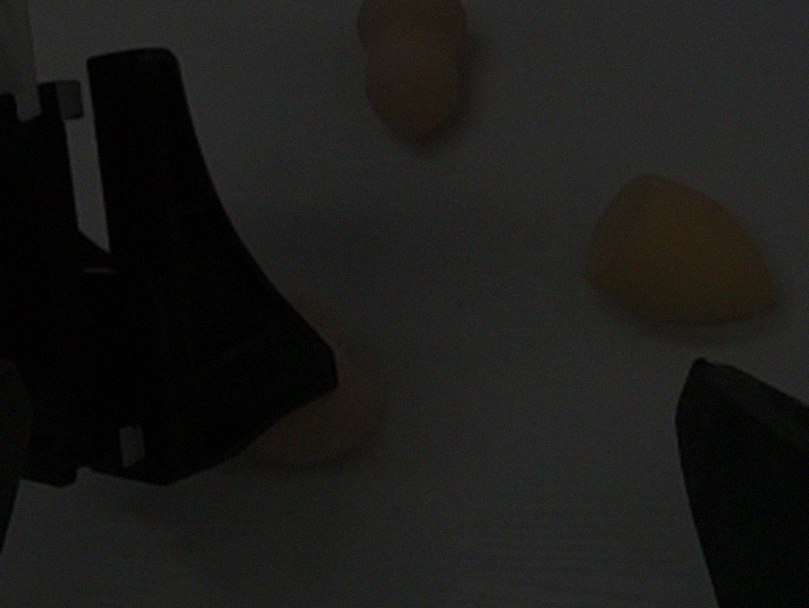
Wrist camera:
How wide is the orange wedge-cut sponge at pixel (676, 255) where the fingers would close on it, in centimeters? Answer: 5.2 centimetres, roughly.
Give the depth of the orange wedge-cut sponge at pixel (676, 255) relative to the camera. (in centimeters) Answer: Roughly 30.6 centimetres.
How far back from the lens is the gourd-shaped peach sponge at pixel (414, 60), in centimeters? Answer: About 37.0 centimetres.
